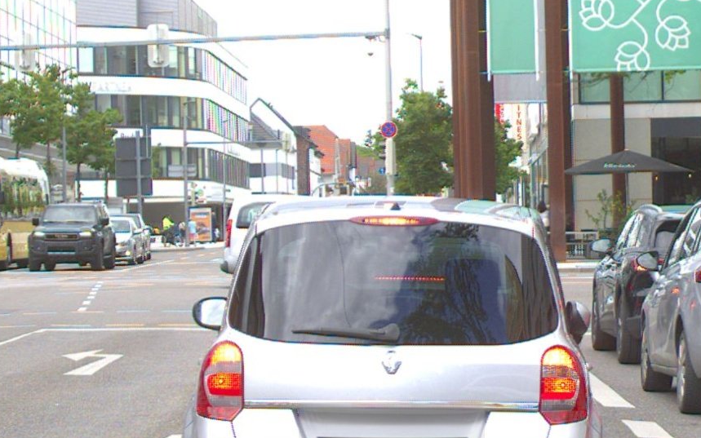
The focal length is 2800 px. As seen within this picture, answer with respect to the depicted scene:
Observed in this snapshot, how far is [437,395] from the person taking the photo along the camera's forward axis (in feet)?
35.1

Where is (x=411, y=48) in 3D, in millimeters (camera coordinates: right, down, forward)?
(1510, -4189, 69345)

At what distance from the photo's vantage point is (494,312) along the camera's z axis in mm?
10893

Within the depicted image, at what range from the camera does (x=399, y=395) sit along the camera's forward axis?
35.1ft

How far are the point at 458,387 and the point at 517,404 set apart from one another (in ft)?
0.77

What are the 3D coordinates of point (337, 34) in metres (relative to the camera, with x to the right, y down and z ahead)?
(-0.33, -4.54, 69.32)

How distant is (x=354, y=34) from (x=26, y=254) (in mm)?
12297

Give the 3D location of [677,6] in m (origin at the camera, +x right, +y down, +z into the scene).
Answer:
(8.06, -5.18, 68.66)

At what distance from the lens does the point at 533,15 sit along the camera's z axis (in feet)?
226

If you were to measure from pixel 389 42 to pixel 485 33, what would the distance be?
587cm

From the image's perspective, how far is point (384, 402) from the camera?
35.0 feet

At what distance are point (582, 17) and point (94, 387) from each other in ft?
152

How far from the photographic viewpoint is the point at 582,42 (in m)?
68.5

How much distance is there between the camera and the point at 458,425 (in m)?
10.7

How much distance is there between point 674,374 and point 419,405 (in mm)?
12910

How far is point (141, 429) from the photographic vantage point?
1886 cm

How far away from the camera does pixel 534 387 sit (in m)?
10.7

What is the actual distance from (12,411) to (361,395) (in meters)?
10.0
